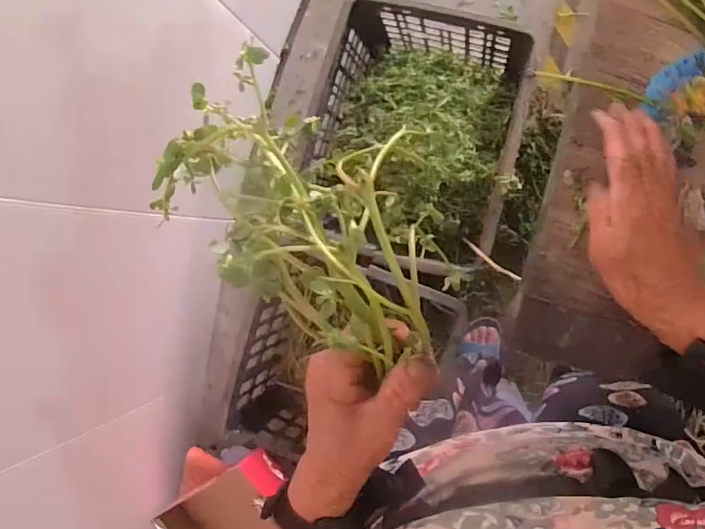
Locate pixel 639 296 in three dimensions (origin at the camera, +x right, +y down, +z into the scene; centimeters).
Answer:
(17.9, 2.5, 28.9)

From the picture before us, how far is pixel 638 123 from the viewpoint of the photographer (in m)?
0.312

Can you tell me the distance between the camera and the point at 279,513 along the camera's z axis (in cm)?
31.2

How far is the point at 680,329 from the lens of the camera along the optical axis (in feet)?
0.888

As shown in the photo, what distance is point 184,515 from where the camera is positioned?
108.0 cm

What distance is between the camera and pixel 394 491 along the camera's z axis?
36.2cm

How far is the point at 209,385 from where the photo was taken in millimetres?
1251

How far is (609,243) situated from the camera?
300 mm

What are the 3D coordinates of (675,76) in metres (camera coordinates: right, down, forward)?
(0.245, -0.143, 0.319)

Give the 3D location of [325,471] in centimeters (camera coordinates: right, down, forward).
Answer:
(-2.2, 12.7, 29.9)

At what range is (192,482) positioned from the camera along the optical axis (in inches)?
43.11

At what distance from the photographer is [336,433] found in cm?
28.9
